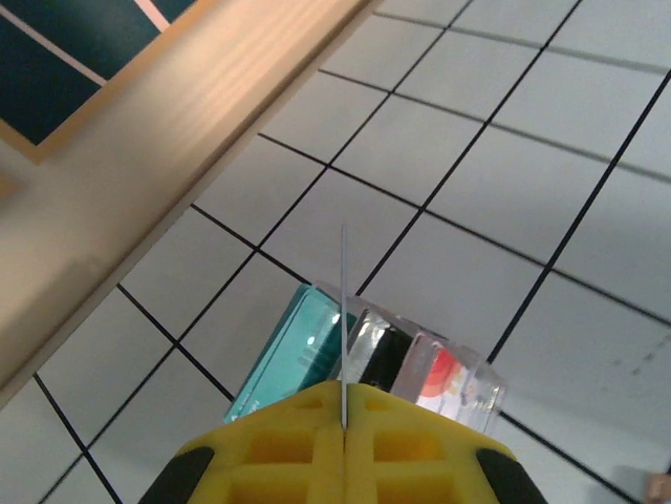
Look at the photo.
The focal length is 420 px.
### Let me know the depth of the surface at (x=225, y=394).
(A) 12.3cm
(B) 19.1cm
(C) 29.9cm
C

### The surface at (x=29, y=170) is how far from the camera?
(A) 32.2cm
(B) 18.8cm
A

### which one is more distant the surface at (x=444, y=192) or the surface at (x=287, y=54)
(A) the surface at (x=444, y=192)
(B) the surface at (x=287, y=54)
B

### What distance is the surface at (x=314, y=456) from the camera at?
(A) 6.4cm
(B) 3.3cm
A

